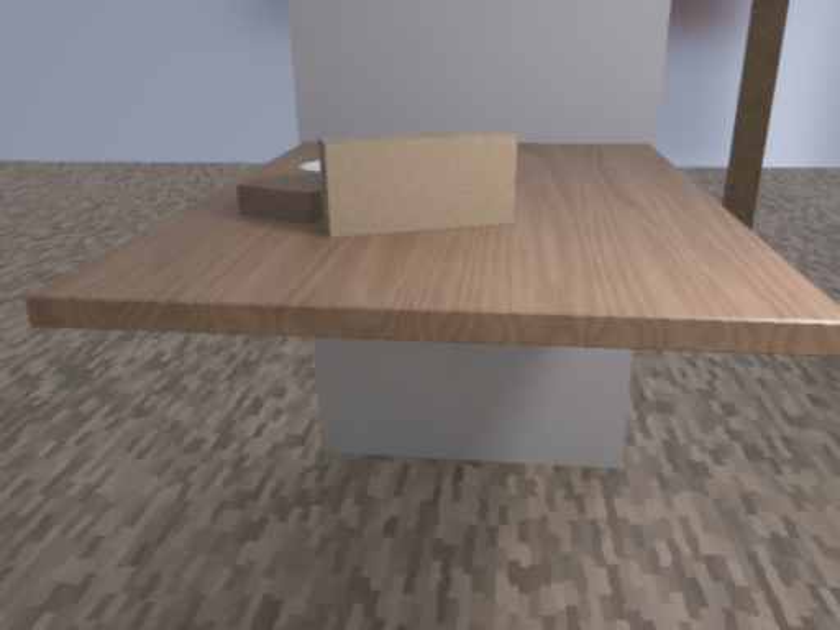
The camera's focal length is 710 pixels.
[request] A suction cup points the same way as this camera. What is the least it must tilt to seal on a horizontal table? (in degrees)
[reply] 68
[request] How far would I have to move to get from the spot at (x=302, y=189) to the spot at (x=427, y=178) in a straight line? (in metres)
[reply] 0.16
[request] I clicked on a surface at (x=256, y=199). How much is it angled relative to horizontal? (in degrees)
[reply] 90
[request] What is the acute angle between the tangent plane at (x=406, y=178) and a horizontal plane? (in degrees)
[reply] 90
